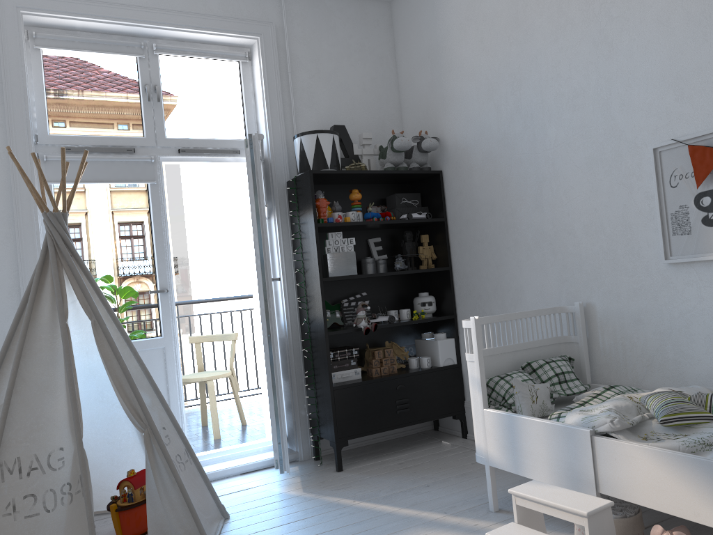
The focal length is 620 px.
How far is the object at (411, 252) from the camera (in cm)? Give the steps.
Edge pixels: (411, 230), (408, 268)
Actual size ≈ 24.5 cm
Apparent size = √((411 - 408)² + (268 - 230)²) = 38 px
Depth = focal length · actual size / apparent size = 620 · 24.5 / 38 = 399.7 cm
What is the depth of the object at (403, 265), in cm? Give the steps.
Edge pixels: (376, 265), (425, 260)
Actual size ≈ 31.2 cm
Apparent size = √((425 - 376)² + (265 - 260)²) = 49 px
Depth = focal length · actual size / apparent size = 620 · 31.2 / 49 = 394.8 cm
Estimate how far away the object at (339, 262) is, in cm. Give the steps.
Edge pixels: (327, 264), (356, 262)
Actual size ≈ 16.8 cm
Apparent size = √((356 - 327)² + (264 - 262)²) = 29 px
Depth = focal length · actual size / apparent size = 620 · 16.8 / 29 = 359.2 cm
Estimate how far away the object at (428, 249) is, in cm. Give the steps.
Edge pixels: (425, 234), (428, 268)
Actual size ≈ 21.9 cm
Apparent size = √((428 - 425)² + (268 - 234)²) = 34 px
Depth = focal length · actual size / apparent size = 620 · 21.9 / 34 = 399.4 cm
